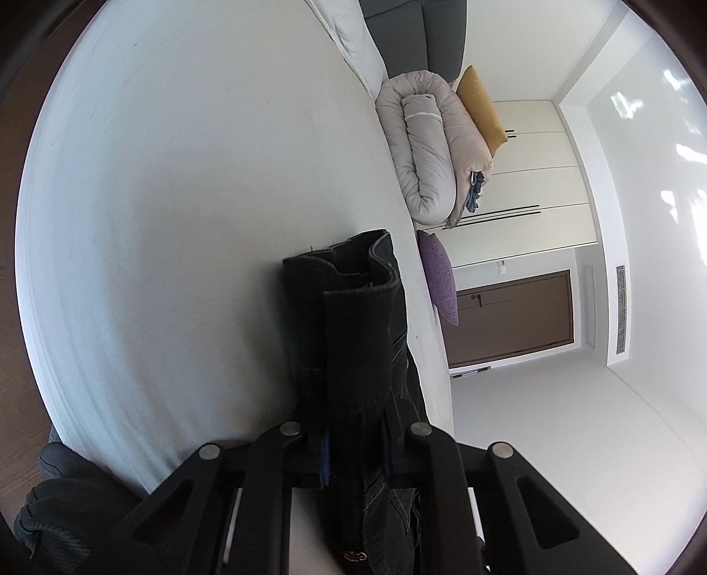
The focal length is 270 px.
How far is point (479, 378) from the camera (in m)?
2.711
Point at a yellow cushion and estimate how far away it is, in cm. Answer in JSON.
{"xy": [472, 92], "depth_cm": 77.1}
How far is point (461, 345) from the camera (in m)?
2.917
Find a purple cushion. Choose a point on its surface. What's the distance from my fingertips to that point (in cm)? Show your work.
Where the fingertips would meet: at (352, 376), depth: about 13.1 cm
Purple cushion: at (435, 260), depth: about 107.5 cm
Ahead = object depth - fingertip depth = 107.5 - 13.1 = 94.4 cm
Right of the fingertips: about 34.1 cm
Down from the fingertips: about -21.8 cm
Straight-line distance = sqrt(ahead^2 + right^2 + down^2) = sqrt(94.4^2 + 34.1^2 + (-21.8)^2) = 102.7 cm
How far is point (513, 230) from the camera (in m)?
2.108
